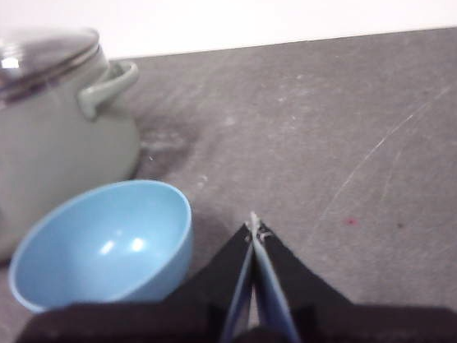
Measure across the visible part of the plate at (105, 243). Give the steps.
Physical size ~ 12.1 cm
Edges: (14, 254), (192, 235)
Size in the image = sqrt((192 - 14)**2 + (254 - 235)**2) = 179 px
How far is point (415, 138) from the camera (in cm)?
39.2
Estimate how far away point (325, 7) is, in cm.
70.8
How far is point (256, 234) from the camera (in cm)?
11.7
